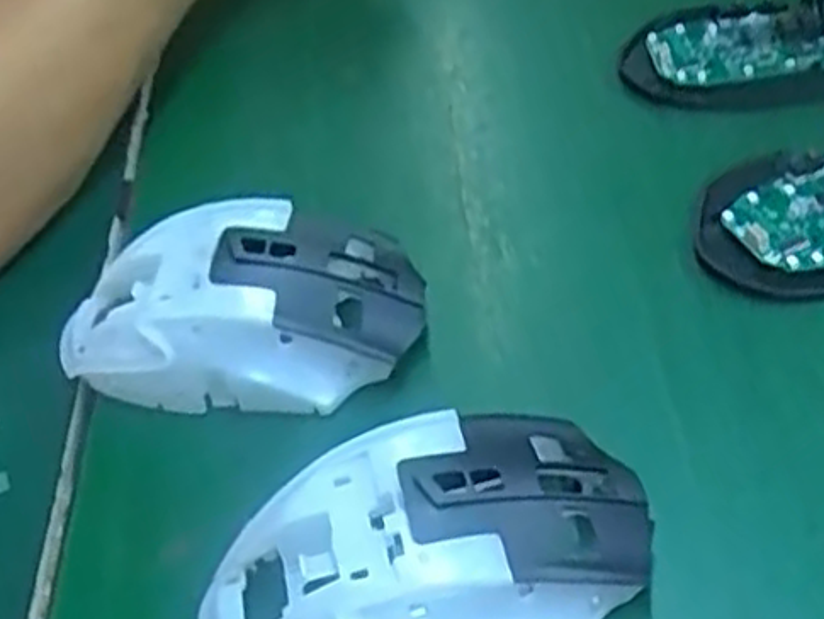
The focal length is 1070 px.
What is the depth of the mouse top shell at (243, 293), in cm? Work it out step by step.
Opposite edges: (63, 327), (425, 327)
True span ~ 11.6 cm
Span in pixels = 425 - 63 = 362 px
Depth = focal length * true span / span in pixels = 1070 * 11.6 / 362 = 34.3 cm
